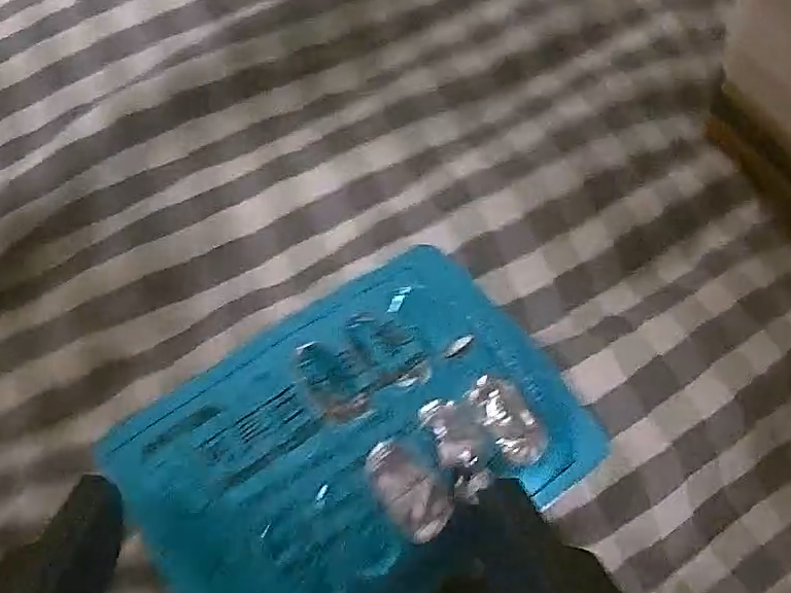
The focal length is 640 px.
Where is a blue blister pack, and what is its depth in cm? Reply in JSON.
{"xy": [245, 485], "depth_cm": 13.2}
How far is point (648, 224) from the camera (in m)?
0.149
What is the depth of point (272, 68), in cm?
18.6
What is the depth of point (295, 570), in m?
0.124
